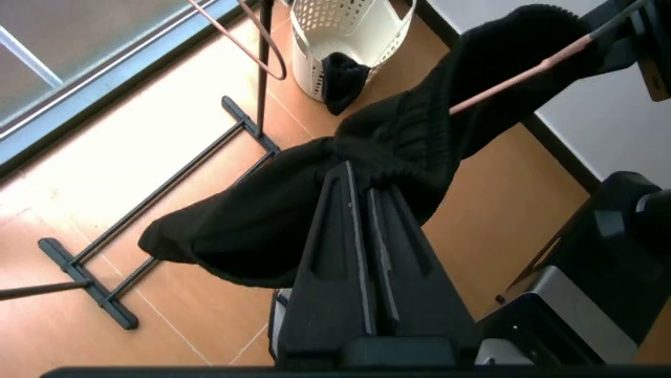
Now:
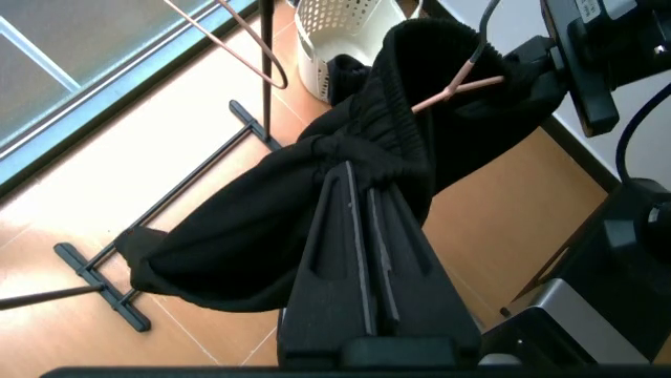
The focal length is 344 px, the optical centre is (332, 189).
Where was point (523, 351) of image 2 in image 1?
[518, 336]
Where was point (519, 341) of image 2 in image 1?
[514, 327]
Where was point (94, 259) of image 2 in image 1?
[81, 255]
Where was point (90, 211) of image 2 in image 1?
[77, 206]
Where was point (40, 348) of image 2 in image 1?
[21, 346]
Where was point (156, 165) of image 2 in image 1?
[146, 160]
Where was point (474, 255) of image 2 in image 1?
[463, 254]
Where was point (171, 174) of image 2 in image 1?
[161, 170]
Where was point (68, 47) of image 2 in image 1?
[57, 37]
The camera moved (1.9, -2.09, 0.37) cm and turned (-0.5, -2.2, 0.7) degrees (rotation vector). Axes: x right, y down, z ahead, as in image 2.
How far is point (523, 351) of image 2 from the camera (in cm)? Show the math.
Match in image 1: (518, 336)
Lens distortion: small
Corrected for the turn = (518, 336) rotated by (0.5, 2.2, -0.7) degrees = (537, 333)
Disparity in y = 333 − 351 = -18 px
Pixels from centre = 333 − 189 = 144 px
Depth = (focal length × move down − pixels from centre × move ahead) ÷ disparity = (344 × (-2.09) − 144 × 0.37) ÷ (-18) = (-718.96 − 53.28) ÷ (-18) = -772.24 ÷ (-18) = 42.9 cm
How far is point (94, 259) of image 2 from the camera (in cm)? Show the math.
Match in image 1: (81, 255)
Lens distortion: small
Corrected for the turn = (81, 255) rotated by (0.5, 2.2, -0.7) degrees = (102, 253)
Disparity in x = 102 − 94 = 8 px, too small to triangulate
Depth ≈ 110.8 cm
